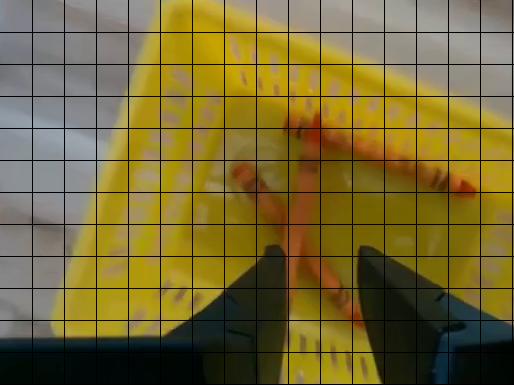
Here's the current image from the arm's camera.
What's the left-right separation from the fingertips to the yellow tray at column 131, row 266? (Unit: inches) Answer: 2.8 in to the left, roughly.
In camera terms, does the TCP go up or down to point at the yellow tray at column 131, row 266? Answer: Down in the wrist-cam view.
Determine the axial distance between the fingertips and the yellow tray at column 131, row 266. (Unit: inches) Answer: About 0.9 in, forward only.
